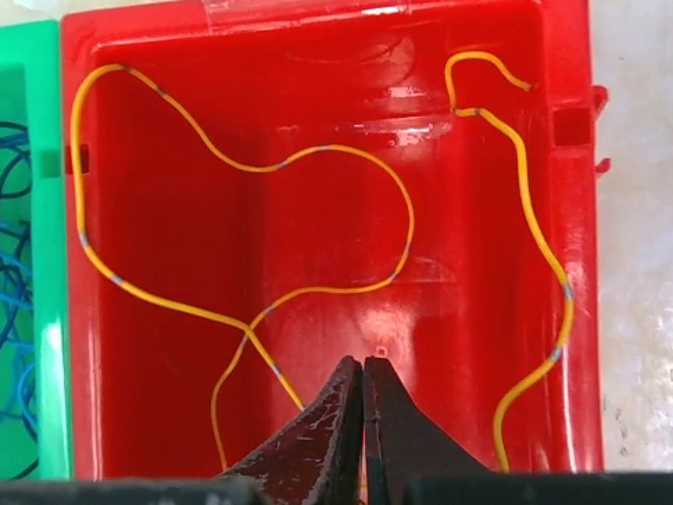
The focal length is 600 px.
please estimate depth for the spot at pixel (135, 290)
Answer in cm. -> around 15.0 cm
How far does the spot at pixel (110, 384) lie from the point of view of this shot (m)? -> around 0.144 m
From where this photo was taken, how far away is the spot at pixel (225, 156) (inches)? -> around 7.7 in
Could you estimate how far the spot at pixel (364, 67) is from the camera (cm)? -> around 15.4 cm
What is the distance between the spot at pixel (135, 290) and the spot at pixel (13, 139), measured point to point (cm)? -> around 9.3 cm
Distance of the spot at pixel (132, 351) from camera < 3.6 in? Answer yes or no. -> no
